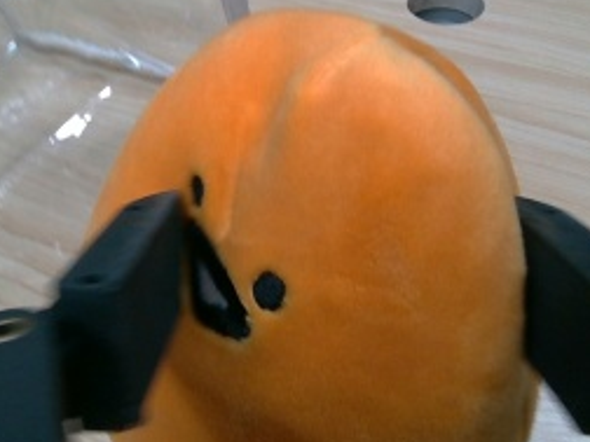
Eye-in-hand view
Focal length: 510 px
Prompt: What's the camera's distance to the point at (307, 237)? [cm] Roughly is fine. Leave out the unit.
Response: 8

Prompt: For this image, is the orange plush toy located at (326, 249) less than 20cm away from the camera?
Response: yes

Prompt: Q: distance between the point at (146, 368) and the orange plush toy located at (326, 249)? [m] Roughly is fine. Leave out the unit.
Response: 0.03

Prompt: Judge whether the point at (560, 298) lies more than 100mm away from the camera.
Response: no

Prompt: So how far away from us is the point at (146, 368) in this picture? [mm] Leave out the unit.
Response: 74

